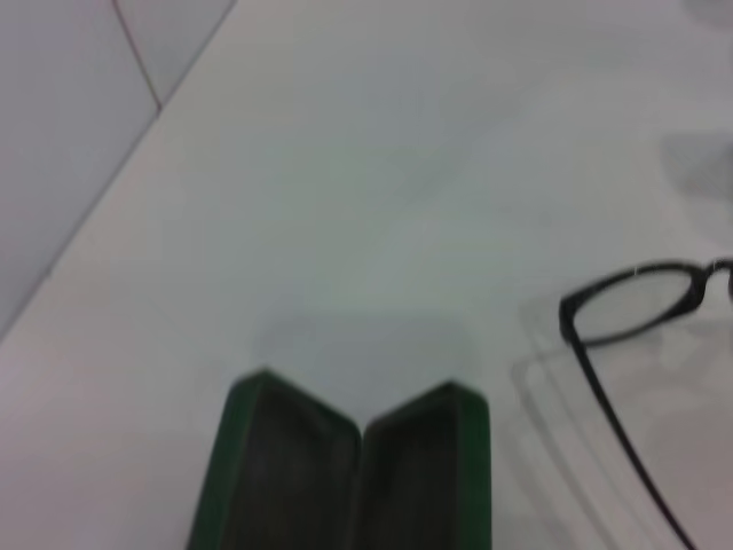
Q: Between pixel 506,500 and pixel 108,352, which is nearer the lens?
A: pixel 506,500
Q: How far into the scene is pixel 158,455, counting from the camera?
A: around 31.2 cm
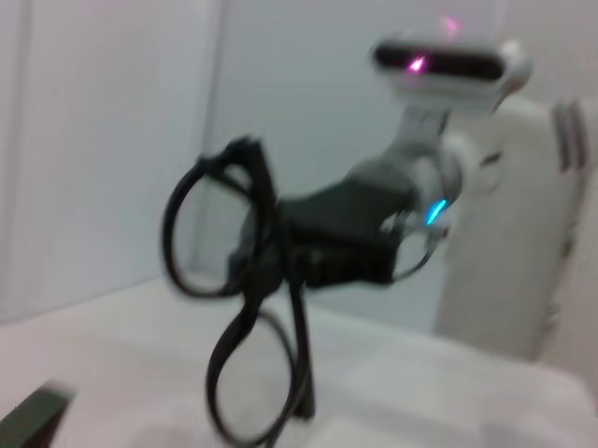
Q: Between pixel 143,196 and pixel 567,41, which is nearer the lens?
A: pixel 143,196
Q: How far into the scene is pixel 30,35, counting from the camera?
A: around 51.2 cm
